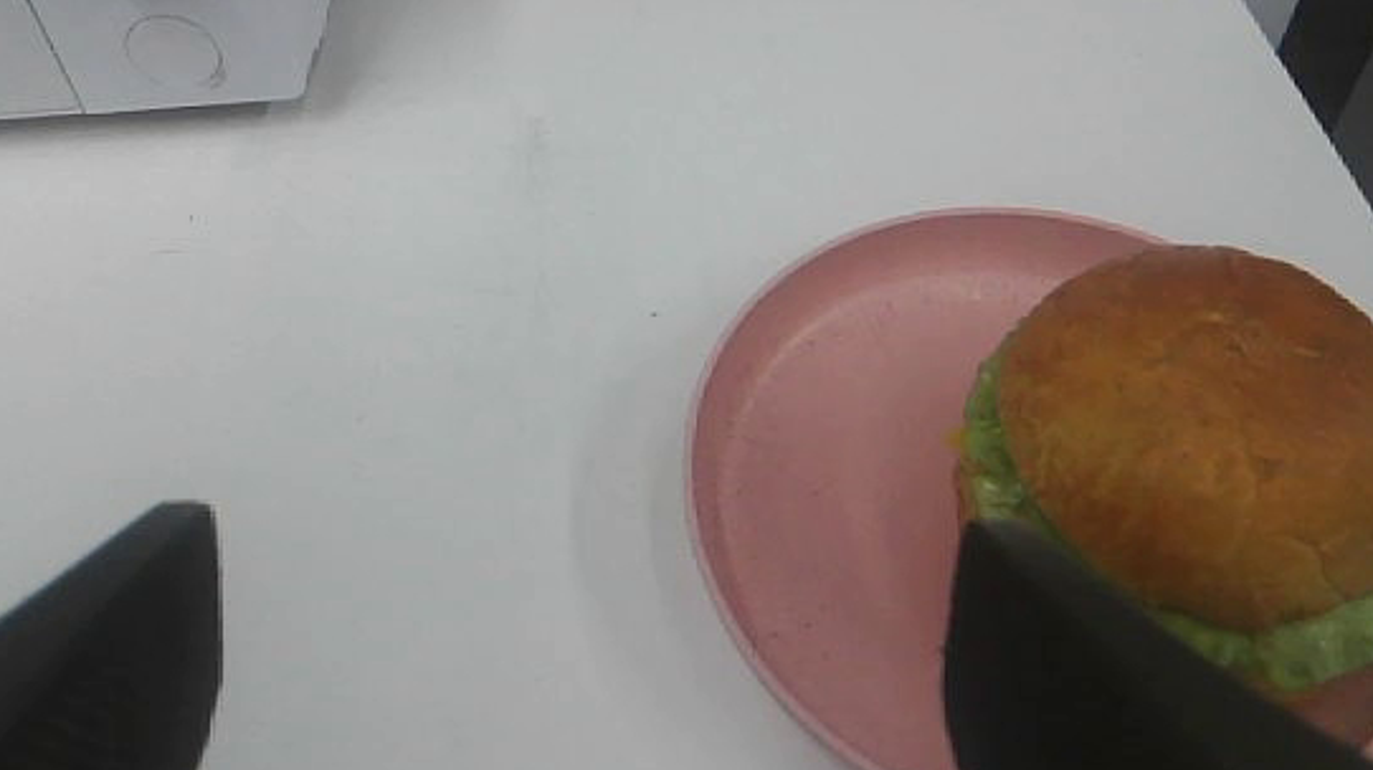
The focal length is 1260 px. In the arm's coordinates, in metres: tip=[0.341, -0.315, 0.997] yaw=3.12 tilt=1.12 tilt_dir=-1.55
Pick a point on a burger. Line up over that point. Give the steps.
Burger: at (1207, 434)
Spot straight below the gripper: below the image
Error right in the image ≈ 0.126 m
Error up in the image ≈ 0.103 m
Image right, in the arm's axes = (cos(yaw), sin(yaw)) = (cos(3.12), sin(3.12)) = (-1.000, 0.022)
Image up, in the arm's axes = (-sin(yaw), cos(yaw)) = (-0.022, -1.000)
Move = error right · image right + error up · image up = 0.126 · (-1.000, 0.022) + 0.103 · (-0.022, -1.000) = (-0.128, -0.100) m
Goal = tip + move = (0.341, -0.315) + (-0.128, -0.100) = (0.213, -0.415) m
Distance to move = √((-0.128)² + (-0.100)²) = 0.162 m
Already lined up (within 0.02 m)? 0.162 ≥ 0.02, so no
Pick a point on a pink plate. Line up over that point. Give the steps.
Pink plate: at (847, 469)
Spot straight below the gripper: below the image
Error right in the image ≈ 0.065 m
Error up in the image ≈ 0.164 m
Image right, in the arm's axes = (cos(yaw), sin(yaw)) = (cos(3.12), sin(3.12)) = (-1.000, 0.022)
Image up, in the arm's axes = (-sin(yaw), cos(yaw)) = (-0.022, -1.000)
Move = error right · image right + error up · image up = 0.065 · (-1.000, 0.022) + 0.164 · (-0.022, -1.000) = (-0.069, -0.163) m
Goal = tip + move = (0.341, -0.315) + (-0.069, -0.163) = (0.272, -0.478) m
Distance to move = √((-0.069)² + (-0.163)²) = 0.177 m
Already lined up (within 0.02 m)? 0.177 ≥ 0.02, so no
